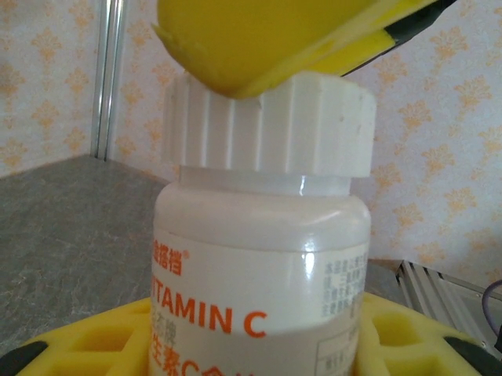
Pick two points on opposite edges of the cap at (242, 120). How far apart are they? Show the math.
Real span ≈ 4.2 cm
Edge pixels: (165, 118), (374, 125)
Span in pixels = √((374 − 165)² + (125 − 118)²) = 209 px
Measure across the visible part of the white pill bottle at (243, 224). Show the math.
Real span ≈ 4.3 cm
Edge pixels: (155, 220), (369, 230)
Span in pixels = √((369 − 155)² + (230 − 220)²) = 214 px
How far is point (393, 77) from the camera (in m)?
0.547
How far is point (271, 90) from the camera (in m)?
0.051
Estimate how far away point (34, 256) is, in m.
0.384
